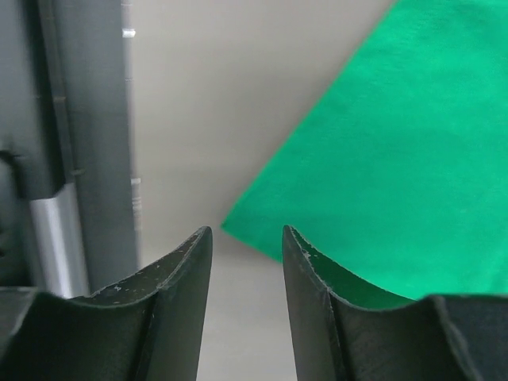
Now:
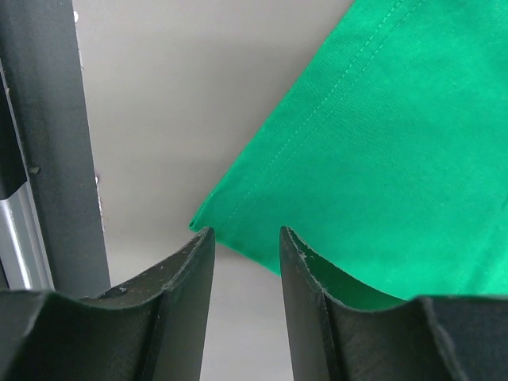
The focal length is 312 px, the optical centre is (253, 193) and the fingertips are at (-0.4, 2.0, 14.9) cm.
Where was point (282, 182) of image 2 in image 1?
[309, 186]
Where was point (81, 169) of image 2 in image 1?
[119, 173]
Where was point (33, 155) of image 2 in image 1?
[78, 158]
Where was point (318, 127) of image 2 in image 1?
[344, 134]
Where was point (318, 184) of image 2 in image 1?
[342, 189]
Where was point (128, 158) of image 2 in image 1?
[165, 164]
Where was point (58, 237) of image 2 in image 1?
[94, 235]
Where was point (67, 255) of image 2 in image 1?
[101, 253]
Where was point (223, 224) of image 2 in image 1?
[252, 226]
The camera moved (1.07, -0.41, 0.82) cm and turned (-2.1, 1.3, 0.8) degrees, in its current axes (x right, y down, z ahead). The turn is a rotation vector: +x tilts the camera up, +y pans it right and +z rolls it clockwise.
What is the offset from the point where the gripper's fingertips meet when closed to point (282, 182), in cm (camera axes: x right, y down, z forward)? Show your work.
Match in image 1: (309, 186)
Lens distortion: small
With the camera's turn undone = (309, 186) rotated by (2.1, -1.3, -0.8) degrees = (302, 174)
Parallax in x = 302 − 282 = 20 px
Pixels from centre = 302 − 253 = 49 px
Depth = (focal length × move right − pixels from centre × move ahead) / parallax = (312 × 1.07 − 49 × 0.82) / 20 = (333.84 − 40.18) / 20 = 293.66 / 20 = 14.7 cm
Right of the camera = (x − centre x) × depth / focal length = (282 − 253) × 14.7 / 312 = 1.4 cm
Down from the camera = (y − centre y) × depth / focal length = (182 − 193) × 14.7 / 312 = -0.5 cm
Offset = (right, down, depth) − fingertips = (1.4, -0.5, 14.7) − (-0.4, 2.0, 14.9) = (1.8, -2.5, -0.2) cm
Would the fingertips close on that exact spot? no
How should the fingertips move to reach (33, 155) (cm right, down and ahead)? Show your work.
Match in image 1: (78, 158)
Lens distortion: small
With the camera's turn undone = (78, 158) rotated by (2.1, -1.3, -0.8) degrees = (67, 148)
Parallax in x = 67 − 33 = 34 px
Pixels from centre = 67 − 253 = -186 px
Depth = (focal length × move right − pixels from centre × move ahead) / parallax = (312 × 1.07 − (-186) × 0.82) / 34 = (333.84 − (-152.52)) / 34 = 486.36 / 34 = 14.3 cm
Right of the camera = (x − centre x) × depth / focal length = (33 − 253) × 14.3 / 312 = -10.1 cm
Down from the camera = (y − centre y) × depth / focal length = (155 − 193) × 14.3 / 312 = -1.7 cm
Offset = (right, down, depth) − fingertips = (-10.1, -1.7, 14.3) − (-0.4, 2.0, 14.9) = (-9.7, -3.7, -0.6) cm
Would the fingertips close on that exact spot? no
